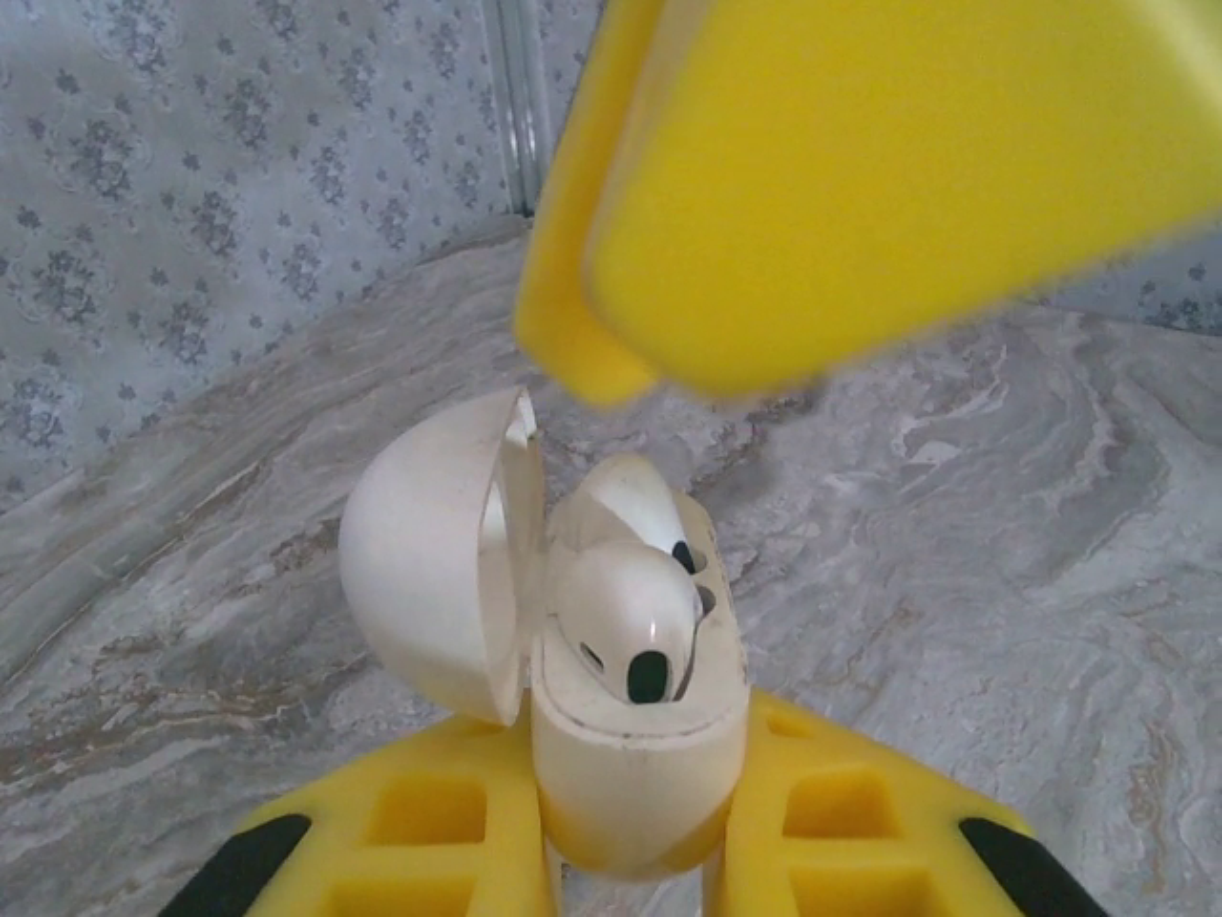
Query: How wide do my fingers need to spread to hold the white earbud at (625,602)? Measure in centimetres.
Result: 1.4 cm
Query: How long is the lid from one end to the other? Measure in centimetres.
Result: 3.0 cm
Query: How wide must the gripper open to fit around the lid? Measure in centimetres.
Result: 1.8 cm
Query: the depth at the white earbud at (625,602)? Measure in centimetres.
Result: 6.5 cm
